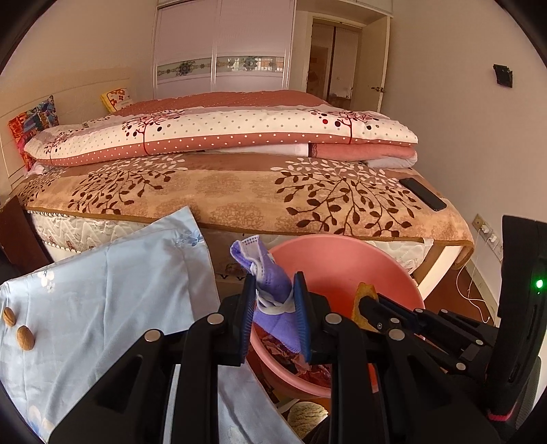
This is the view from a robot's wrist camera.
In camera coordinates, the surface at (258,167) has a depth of 50.0 centimeters.
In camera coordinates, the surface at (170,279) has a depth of 24.3 centimeters.
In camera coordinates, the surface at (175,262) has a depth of 27.0 centimeters.
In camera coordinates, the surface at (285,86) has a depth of 203.2 centimeters.
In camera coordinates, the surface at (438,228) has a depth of 39.8 centimeters.
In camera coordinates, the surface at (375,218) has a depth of 40.0 centimeters.
